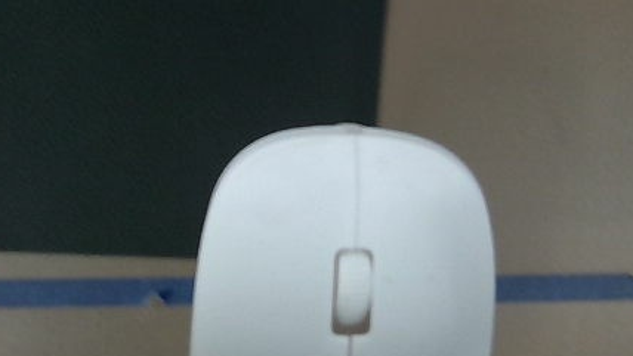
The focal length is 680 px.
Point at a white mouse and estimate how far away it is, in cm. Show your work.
Pixel: (345, 307)
Edge pixels: (193, 335), (488, 354)
Size in pixels = sqrt((488 - 193)**2 + (354 - 335)**2) = 296 px
Actual size ~ 5.9 cm
Depth = focal length * actual size / size in pixels = 680 * 5.9 / 296 = 13.6 cm
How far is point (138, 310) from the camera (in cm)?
22.7
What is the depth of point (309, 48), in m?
0.208
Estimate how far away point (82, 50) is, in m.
0.201
